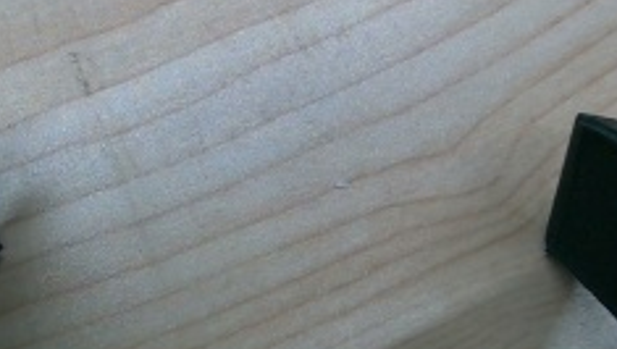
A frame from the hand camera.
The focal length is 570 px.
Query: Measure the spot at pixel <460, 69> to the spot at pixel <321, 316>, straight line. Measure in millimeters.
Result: approx 57 mm
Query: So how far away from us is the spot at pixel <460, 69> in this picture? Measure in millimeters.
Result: Roughly 120 mm.
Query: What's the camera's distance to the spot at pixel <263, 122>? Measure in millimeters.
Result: Somewhere near 110 mm.
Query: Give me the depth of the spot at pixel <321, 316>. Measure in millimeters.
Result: Somewhere near 101 mm.
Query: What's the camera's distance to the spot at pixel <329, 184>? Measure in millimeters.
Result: Roughly 108 mm.
